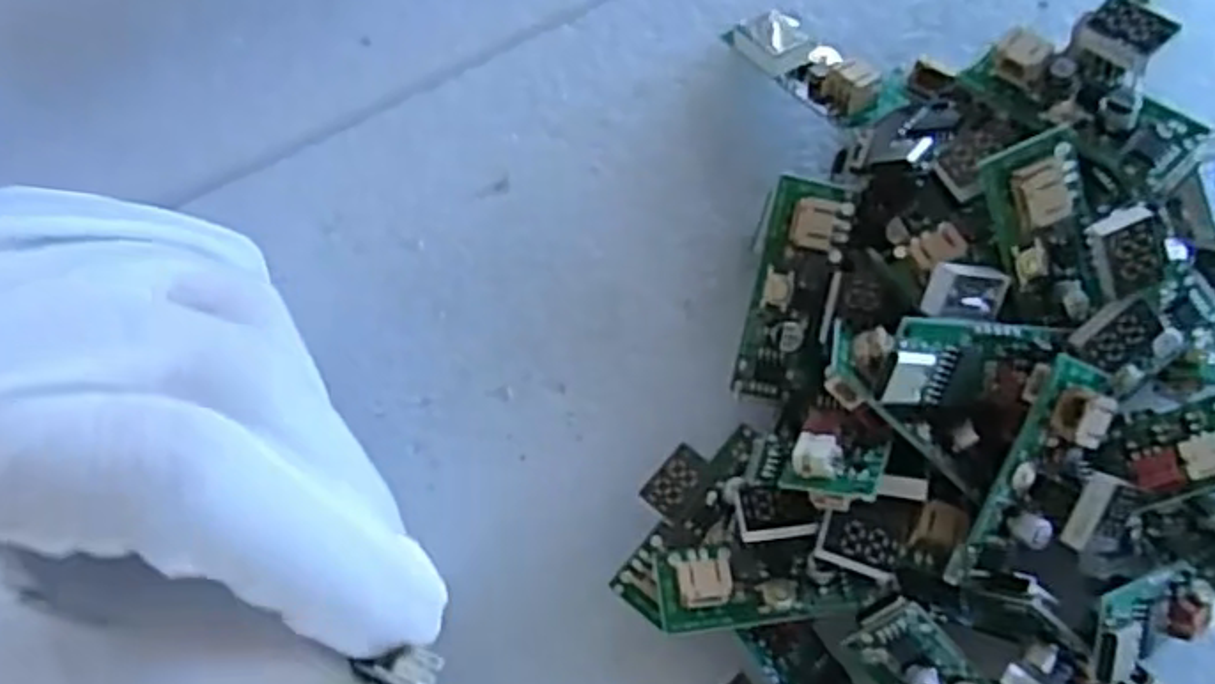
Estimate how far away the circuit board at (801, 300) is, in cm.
17.2
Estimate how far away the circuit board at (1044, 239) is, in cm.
15.9
